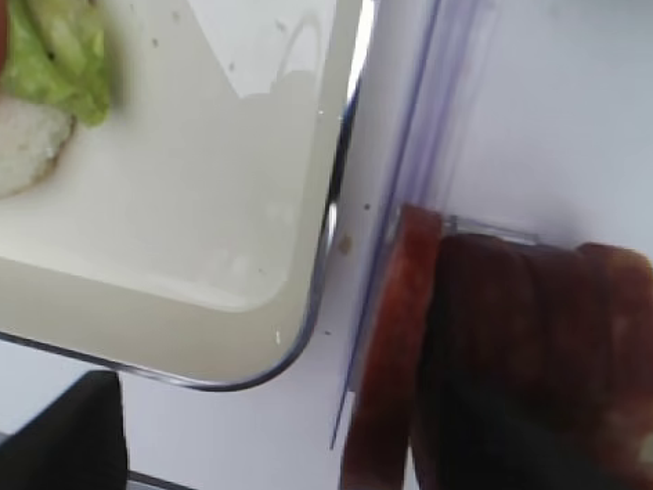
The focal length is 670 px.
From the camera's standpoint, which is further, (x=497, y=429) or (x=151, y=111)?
(x=151, y=111)

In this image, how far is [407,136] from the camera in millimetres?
169

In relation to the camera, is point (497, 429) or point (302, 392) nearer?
point (497, 429)

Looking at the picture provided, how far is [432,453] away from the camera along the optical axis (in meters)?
0.143

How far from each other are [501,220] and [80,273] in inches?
4.76

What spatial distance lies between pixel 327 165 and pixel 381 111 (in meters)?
0.019

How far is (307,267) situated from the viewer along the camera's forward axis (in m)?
0.186

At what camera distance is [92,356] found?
0.586 ft

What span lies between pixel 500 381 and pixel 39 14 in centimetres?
12.7

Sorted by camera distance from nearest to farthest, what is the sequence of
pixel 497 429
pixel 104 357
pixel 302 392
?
pixel 497 429, pixel 104 357, pixel 302 392

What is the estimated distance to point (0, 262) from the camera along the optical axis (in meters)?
0.200

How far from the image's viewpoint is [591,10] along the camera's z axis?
0.153 metres

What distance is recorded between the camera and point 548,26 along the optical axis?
6.11 inches

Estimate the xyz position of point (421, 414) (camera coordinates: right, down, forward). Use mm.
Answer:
(20, 36, 144)

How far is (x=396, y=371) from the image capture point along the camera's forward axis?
0.397 feet

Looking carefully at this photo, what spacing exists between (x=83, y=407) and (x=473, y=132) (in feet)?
0.365

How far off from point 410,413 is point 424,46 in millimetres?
86

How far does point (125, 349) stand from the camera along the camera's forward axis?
0.182m

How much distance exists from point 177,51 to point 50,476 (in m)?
0.114

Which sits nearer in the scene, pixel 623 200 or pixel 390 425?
pixel 390 425

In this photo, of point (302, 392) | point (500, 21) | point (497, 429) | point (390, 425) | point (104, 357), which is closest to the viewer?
point (497, 429)

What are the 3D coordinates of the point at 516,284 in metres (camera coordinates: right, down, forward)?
(0.037, 0.008, 0.134)

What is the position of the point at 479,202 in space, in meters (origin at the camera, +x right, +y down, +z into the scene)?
(0.038, -0.011, 0.173)
